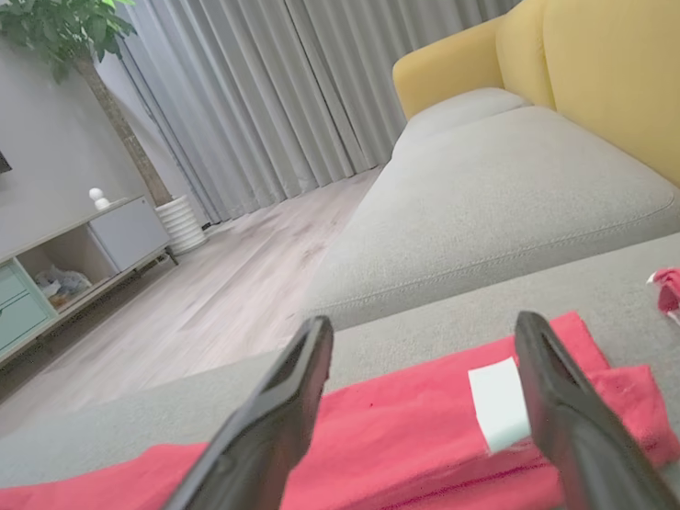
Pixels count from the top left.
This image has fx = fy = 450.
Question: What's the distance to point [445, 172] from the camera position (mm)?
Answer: about 892 mm

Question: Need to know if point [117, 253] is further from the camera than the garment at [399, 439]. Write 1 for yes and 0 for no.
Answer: 1

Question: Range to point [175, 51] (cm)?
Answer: about 374 cm

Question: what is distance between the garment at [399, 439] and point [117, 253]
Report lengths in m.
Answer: about 2.81 m

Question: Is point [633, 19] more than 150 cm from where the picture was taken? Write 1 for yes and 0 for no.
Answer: 0

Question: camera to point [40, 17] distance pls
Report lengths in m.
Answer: about 2.89 m

